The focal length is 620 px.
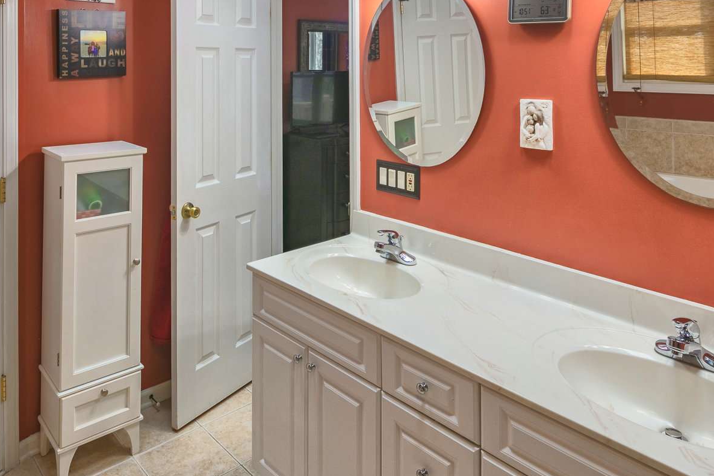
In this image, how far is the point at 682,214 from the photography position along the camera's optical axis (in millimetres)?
1637

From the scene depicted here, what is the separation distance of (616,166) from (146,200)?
1.85 meters

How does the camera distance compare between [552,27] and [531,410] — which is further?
[552,27]

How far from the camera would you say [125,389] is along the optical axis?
234cm

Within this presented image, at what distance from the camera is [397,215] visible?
7.73 ft

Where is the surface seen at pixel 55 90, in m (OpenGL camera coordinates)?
(-1.15, 0.56, -2.23)

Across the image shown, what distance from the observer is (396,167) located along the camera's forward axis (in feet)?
7.62

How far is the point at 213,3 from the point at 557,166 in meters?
1.53

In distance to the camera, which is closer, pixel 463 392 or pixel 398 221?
pixel 463 392

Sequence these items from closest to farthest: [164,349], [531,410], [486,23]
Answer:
[531,410] → [486,23] → [164,349]

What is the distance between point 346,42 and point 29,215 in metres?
2.04

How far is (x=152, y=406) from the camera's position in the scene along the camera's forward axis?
2.76m

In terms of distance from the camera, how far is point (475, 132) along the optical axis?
2051mm

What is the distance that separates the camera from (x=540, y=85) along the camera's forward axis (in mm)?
1863

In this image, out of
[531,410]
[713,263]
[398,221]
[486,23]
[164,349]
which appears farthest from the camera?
[164,349]

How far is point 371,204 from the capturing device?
2.45m

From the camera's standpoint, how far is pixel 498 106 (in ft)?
6.49

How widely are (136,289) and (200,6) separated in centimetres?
117

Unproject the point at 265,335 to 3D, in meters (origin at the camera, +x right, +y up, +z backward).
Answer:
(-0.31, -0.32, -2.03)

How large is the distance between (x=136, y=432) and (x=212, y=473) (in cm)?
37

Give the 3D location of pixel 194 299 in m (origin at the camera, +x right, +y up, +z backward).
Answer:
(-0.70, -0.26, -2.60)

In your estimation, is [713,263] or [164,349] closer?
[713,263]

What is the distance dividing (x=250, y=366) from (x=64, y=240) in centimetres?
120
